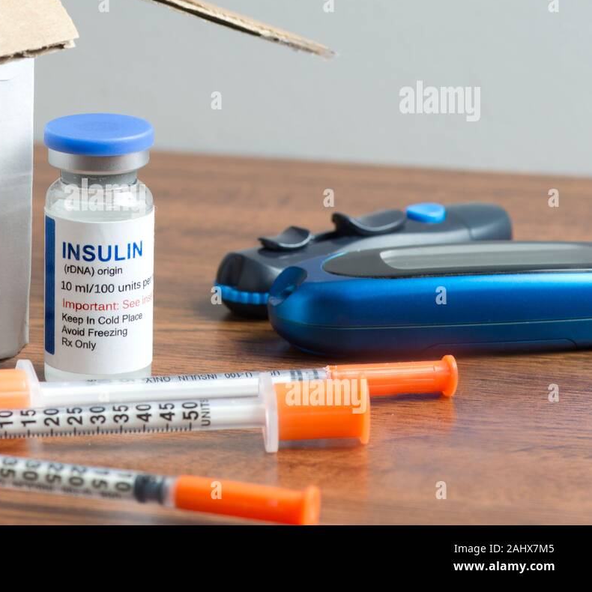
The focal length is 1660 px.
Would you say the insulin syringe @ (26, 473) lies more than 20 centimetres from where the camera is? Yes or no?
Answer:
yes
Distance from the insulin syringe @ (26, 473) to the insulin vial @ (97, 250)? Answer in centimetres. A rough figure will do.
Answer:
5 centimetres
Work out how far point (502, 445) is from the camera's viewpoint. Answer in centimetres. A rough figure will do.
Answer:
33 centimetres
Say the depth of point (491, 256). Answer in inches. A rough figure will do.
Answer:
14 inches
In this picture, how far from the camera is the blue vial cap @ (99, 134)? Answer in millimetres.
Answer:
335 millimetres
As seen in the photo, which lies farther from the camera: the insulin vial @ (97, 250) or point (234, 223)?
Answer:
point (234, 223)
